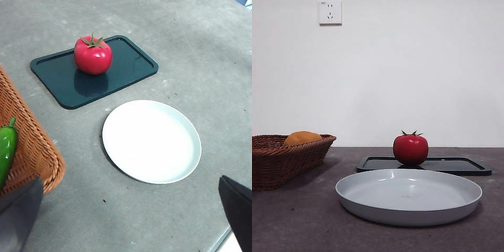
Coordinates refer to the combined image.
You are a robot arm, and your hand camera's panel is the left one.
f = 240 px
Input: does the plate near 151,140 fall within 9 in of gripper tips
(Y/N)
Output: N
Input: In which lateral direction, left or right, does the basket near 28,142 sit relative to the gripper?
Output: left
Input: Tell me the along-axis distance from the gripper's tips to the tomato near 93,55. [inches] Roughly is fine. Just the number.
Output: 16
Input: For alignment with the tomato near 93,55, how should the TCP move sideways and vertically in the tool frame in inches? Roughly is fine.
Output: 3 to the left and 1 up
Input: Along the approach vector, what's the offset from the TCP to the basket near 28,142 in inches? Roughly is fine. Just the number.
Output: 9
